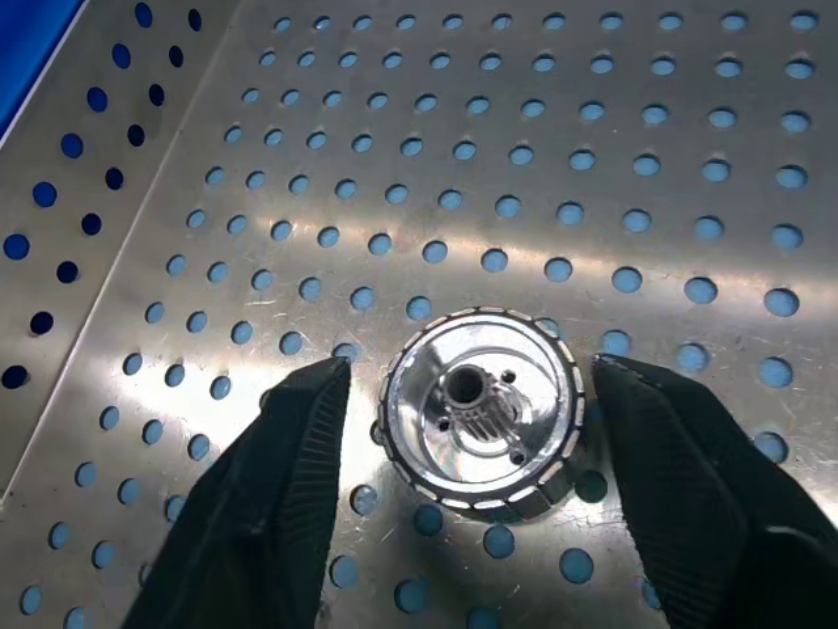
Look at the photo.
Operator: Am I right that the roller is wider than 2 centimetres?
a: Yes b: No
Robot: a
